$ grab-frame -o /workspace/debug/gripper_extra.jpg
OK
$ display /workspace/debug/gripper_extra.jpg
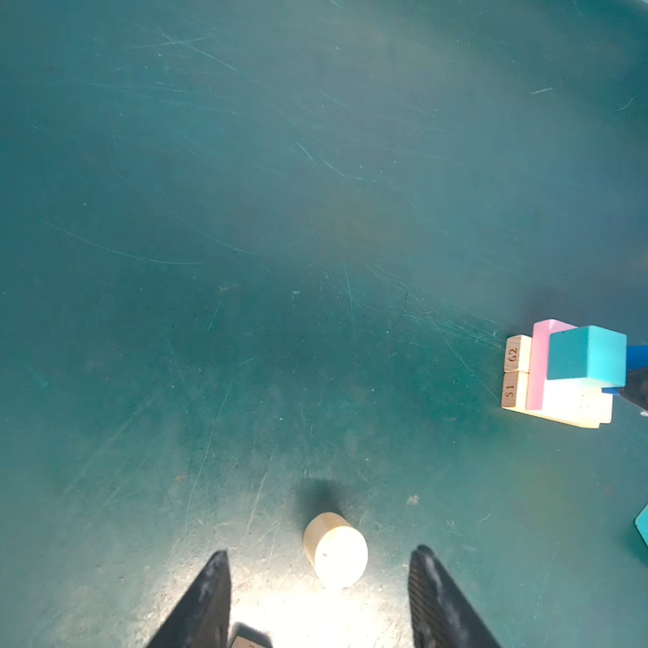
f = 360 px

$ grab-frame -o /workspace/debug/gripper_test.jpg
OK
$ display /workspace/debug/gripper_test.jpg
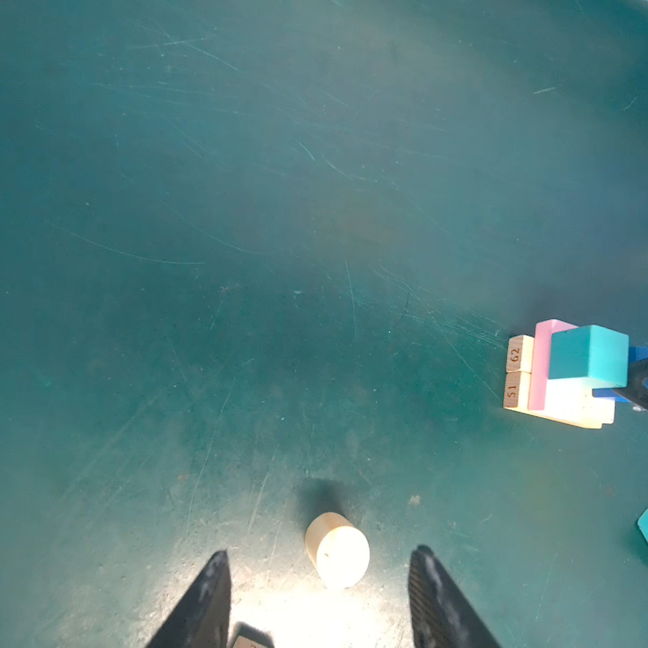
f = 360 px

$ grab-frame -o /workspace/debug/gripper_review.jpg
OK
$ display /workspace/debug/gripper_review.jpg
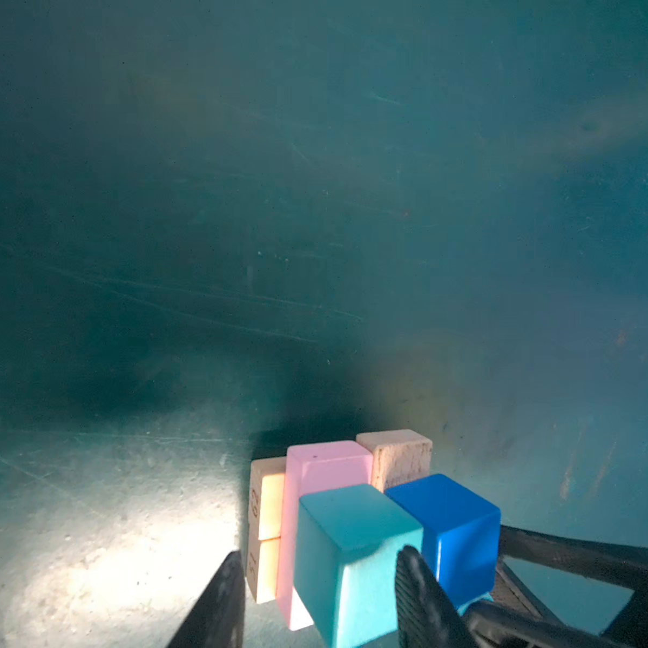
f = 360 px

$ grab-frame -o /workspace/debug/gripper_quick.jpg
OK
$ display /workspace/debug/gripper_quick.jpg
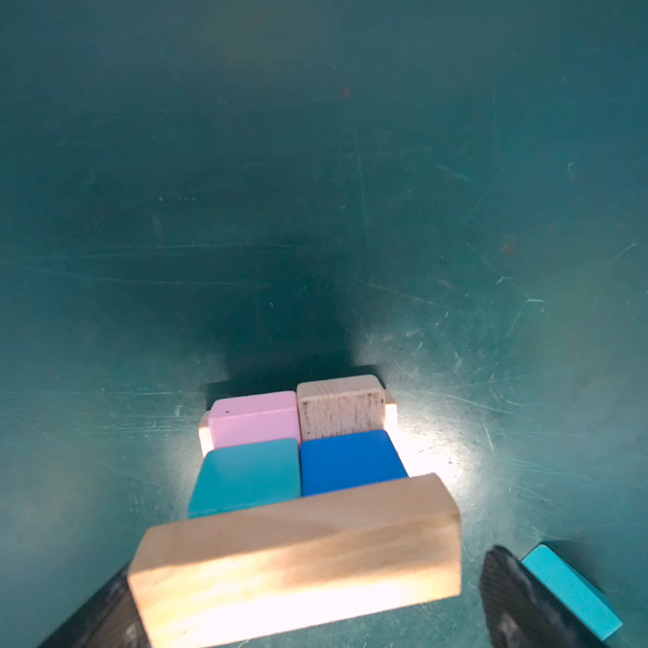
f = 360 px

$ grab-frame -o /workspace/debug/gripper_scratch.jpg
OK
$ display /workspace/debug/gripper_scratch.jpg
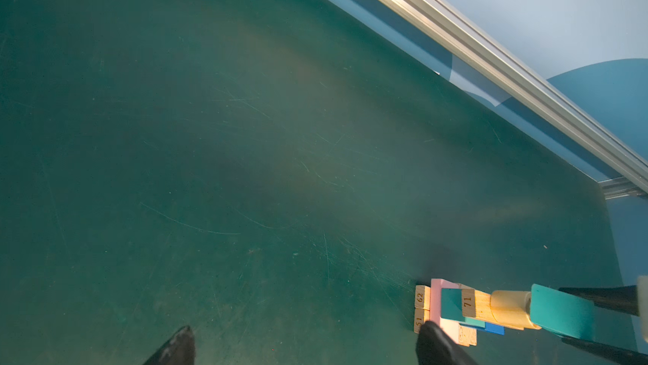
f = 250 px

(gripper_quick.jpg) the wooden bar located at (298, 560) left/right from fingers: 0.4 cm left
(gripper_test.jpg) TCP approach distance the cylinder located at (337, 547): 6.9 cm
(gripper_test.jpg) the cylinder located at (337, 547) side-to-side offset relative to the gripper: 1.1 cm right
